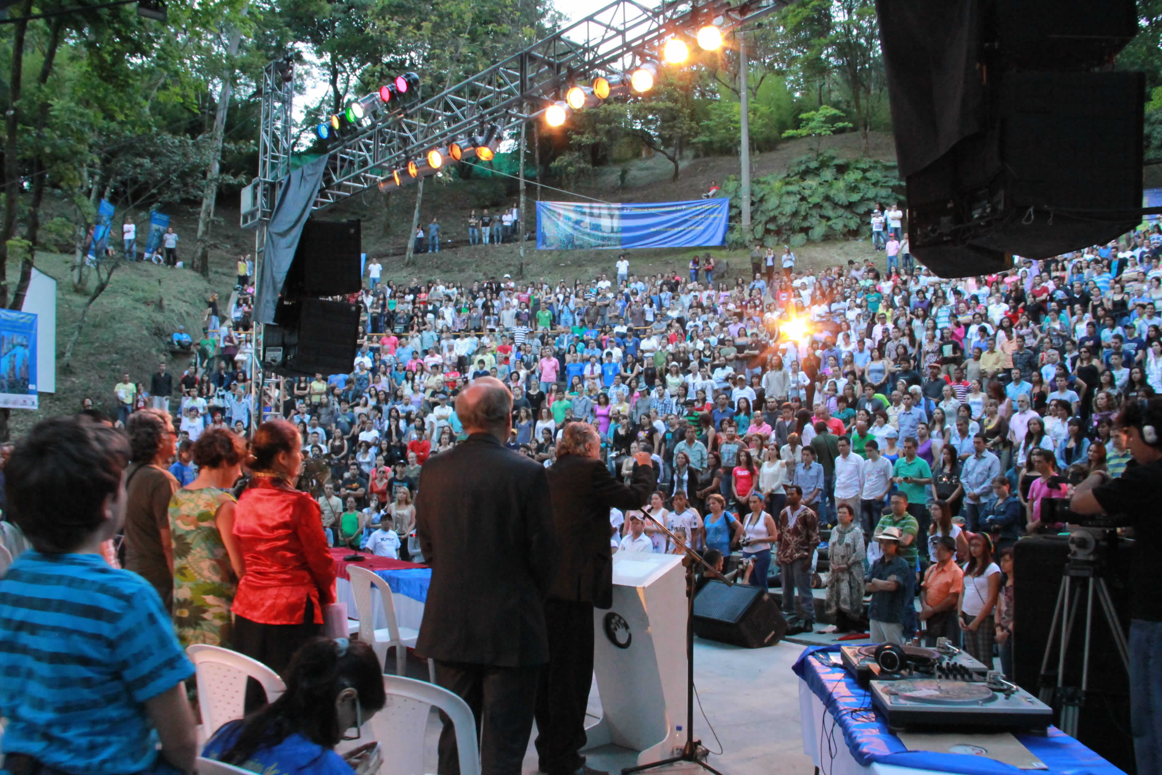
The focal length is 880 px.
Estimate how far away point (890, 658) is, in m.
2.73
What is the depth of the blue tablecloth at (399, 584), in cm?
568.4
